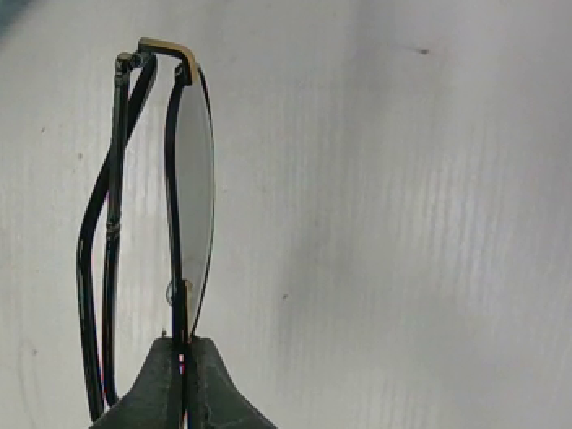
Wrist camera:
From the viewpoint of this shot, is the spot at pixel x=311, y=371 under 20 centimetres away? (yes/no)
No.
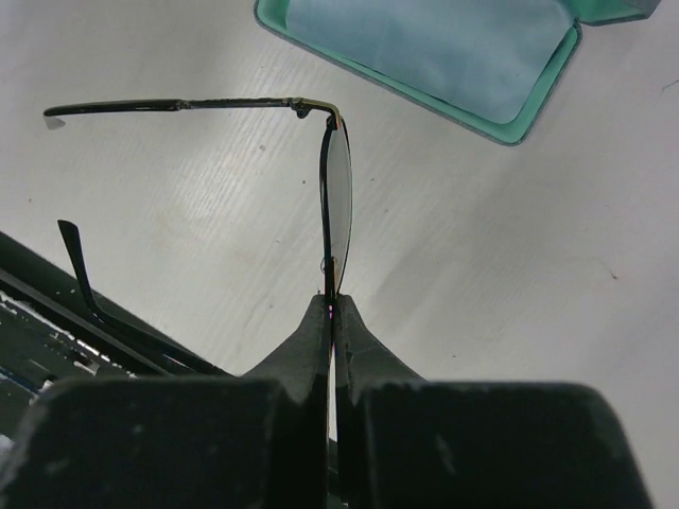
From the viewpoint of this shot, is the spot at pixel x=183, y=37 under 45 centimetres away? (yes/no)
Yes.
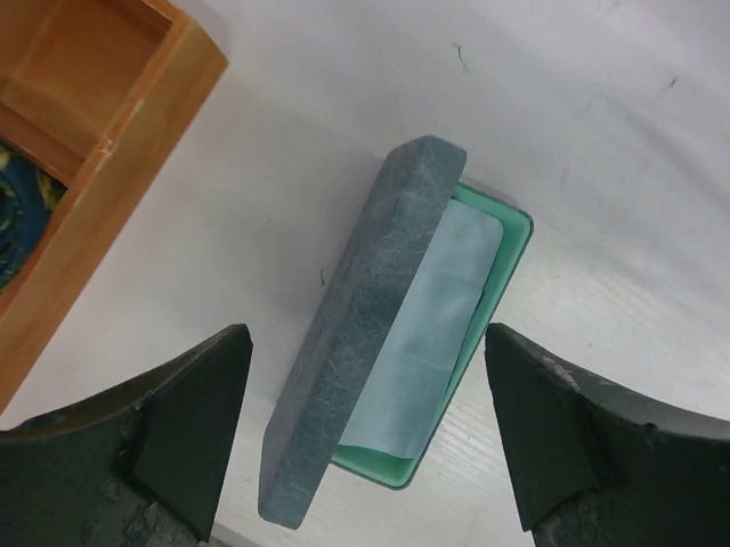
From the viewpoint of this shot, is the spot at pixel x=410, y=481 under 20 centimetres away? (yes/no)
No.
